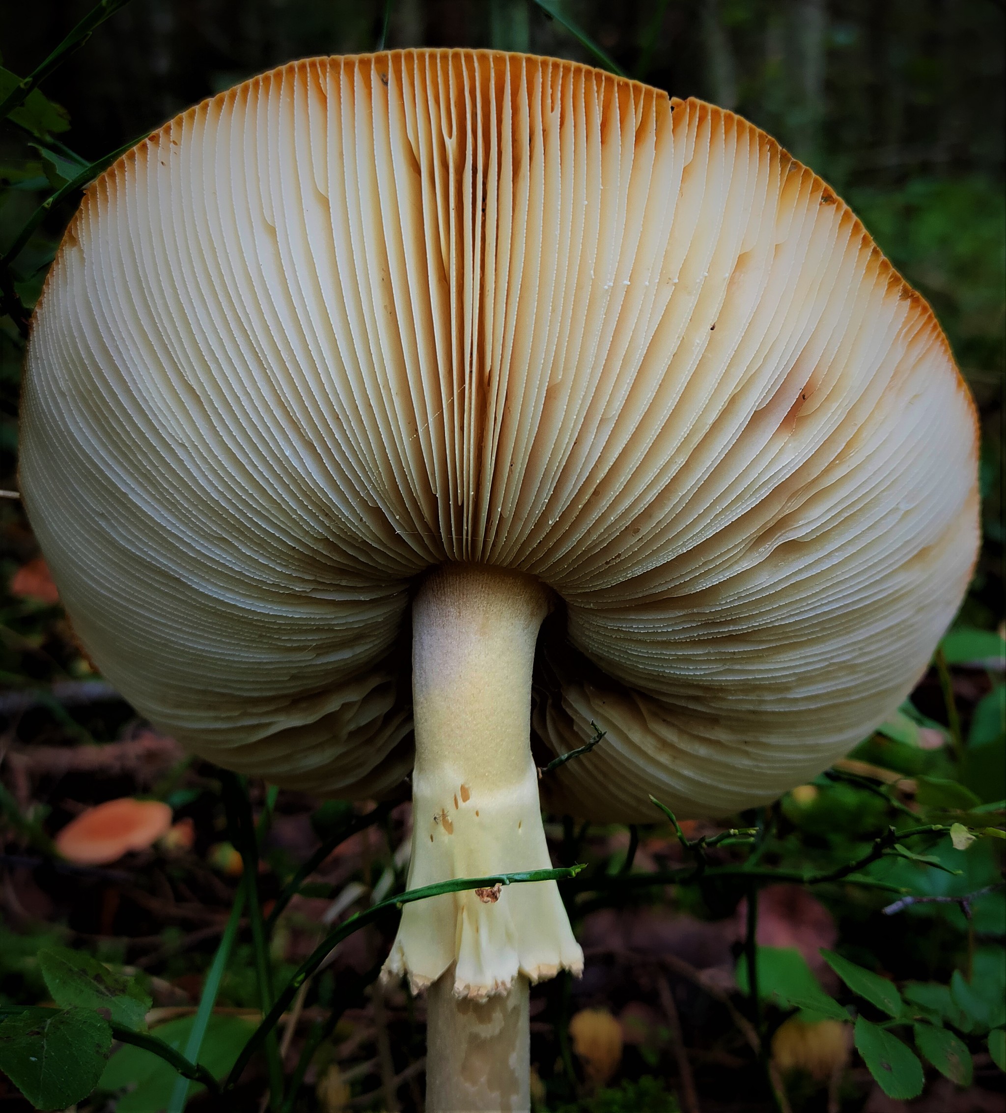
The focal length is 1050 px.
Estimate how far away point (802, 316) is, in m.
0.115
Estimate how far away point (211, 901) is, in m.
0.218
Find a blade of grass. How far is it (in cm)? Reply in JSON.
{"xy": [364, 922], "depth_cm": 12.7}
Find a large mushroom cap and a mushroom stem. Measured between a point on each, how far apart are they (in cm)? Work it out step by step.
Large mushroom cap: pixel (495, 425), depth ≈ 12.0 cm
Mushroom stem: pixel (479, 804), depth ≈ 13.9 cm
Difference in the image plane ≈ 4.8 cm
Depth difference = 13.9 - 12.0 = 1.9 cm
Distance = √(difference in the image plane² + depth difference²) = √(4.8² + 1.9²) = 5.2 cm
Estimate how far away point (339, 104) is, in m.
0.107
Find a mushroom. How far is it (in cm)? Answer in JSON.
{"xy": [112, 830], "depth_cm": 21.0}
